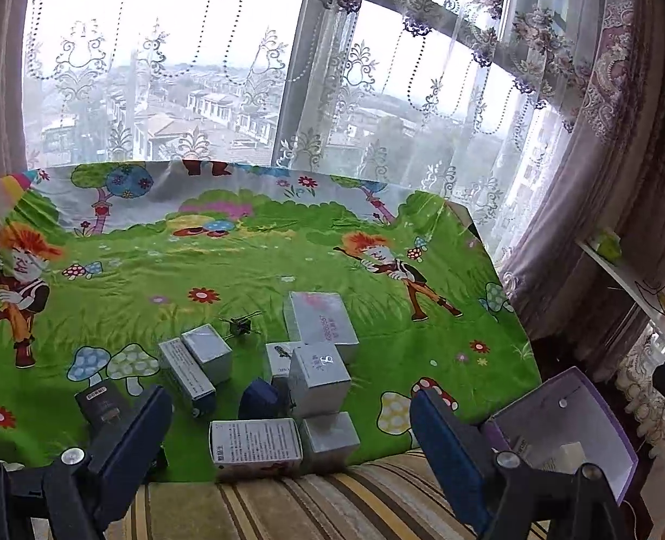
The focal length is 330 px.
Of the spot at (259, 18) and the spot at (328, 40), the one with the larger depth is the spot at (328, 40).
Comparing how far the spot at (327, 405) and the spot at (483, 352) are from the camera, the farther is the spot at (483, 352).
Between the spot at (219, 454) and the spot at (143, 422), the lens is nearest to the spot at (143, 422).
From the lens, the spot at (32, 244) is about 0.354 m away.
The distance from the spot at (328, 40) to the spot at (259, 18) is 0.162 m.
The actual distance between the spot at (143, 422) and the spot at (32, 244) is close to 0.489 m.
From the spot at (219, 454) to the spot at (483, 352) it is 0.397 m.
